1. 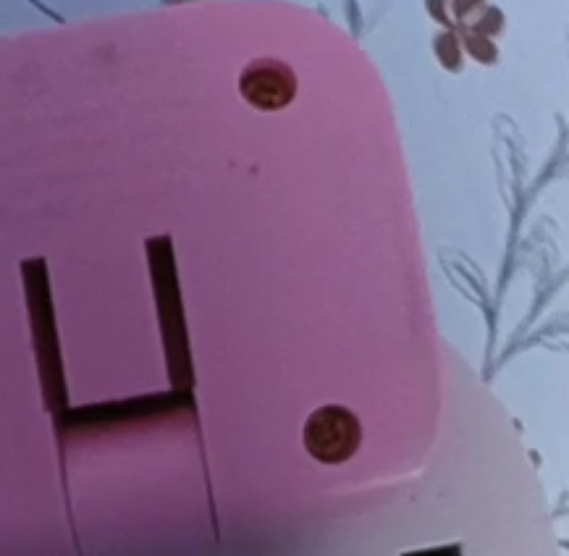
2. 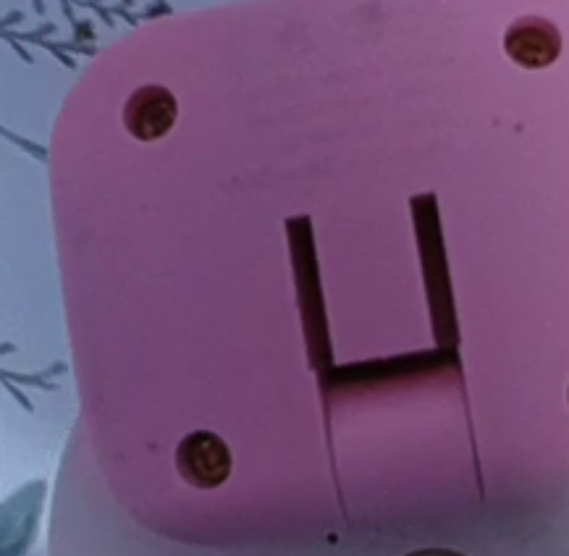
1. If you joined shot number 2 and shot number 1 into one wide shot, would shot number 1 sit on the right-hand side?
yes
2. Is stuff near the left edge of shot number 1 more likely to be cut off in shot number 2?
no
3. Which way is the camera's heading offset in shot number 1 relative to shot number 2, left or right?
right
